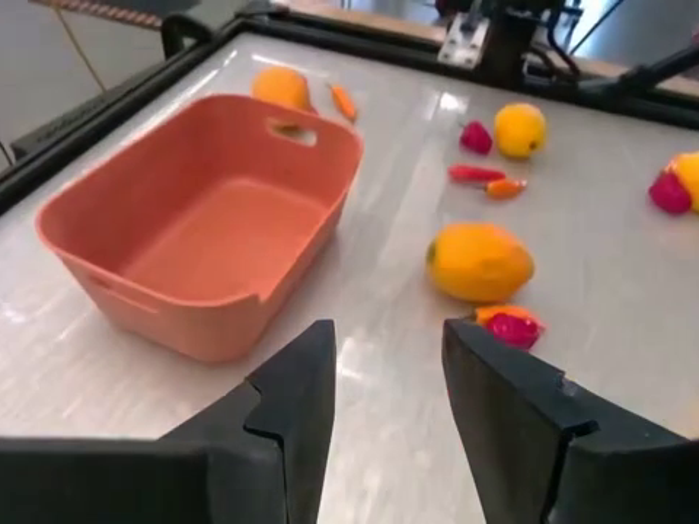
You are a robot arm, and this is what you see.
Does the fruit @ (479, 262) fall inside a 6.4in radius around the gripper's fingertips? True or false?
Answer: false
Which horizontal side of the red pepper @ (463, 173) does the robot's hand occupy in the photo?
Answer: left
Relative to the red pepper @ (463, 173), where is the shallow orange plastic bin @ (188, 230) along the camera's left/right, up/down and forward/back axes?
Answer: left by 9.5in, down by 2.4in, back by 3.0in
